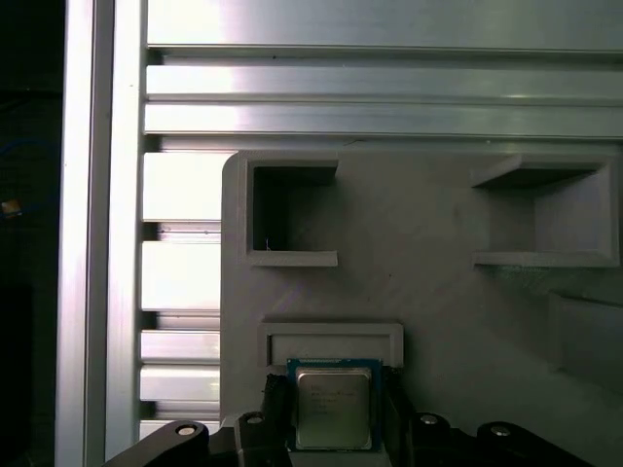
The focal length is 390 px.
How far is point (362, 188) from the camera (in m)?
0.166
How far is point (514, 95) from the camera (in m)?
0.175
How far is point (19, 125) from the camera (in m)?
1.041
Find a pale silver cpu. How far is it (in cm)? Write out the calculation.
Pixel: (334, 394)
Endpoints: (297, 408), (369, 408)
Apparent size = 369 - 297 = 72 px
Actual size ≈ 2.8 cm
Depth = focal length · actual size / apparent size = 390 · 2.8 / 72 = 15.2 cm
